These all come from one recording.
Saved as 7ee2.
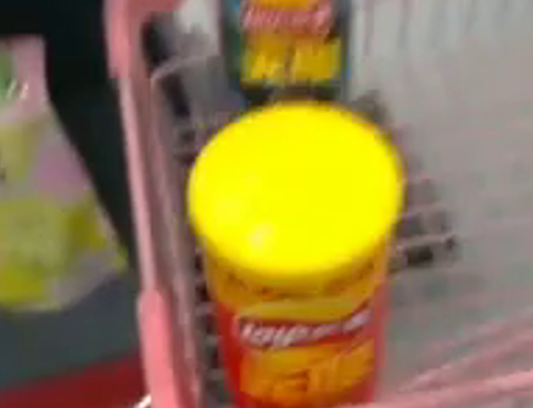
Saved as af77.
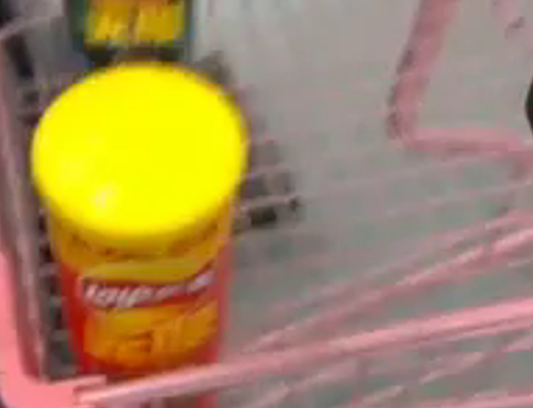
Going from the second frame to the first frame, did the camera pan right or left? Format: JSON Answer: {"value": "left"}
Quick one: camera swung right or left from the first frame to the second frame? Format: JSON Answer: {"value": "right"}
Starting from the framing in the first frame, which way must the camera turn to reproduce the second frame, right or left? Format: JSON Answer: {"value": "right"}
